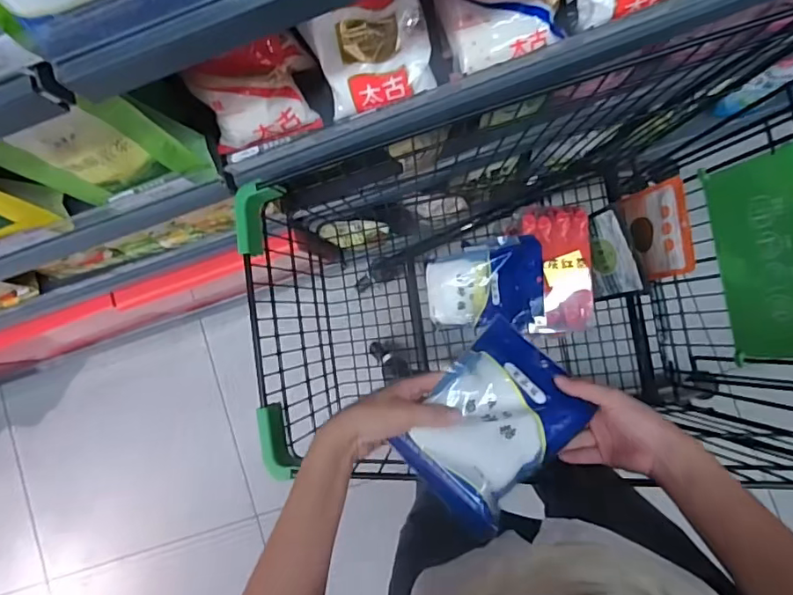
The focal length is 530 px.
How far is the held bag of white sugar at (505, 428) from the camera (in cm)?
50.6
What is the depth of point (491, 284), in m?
0.813
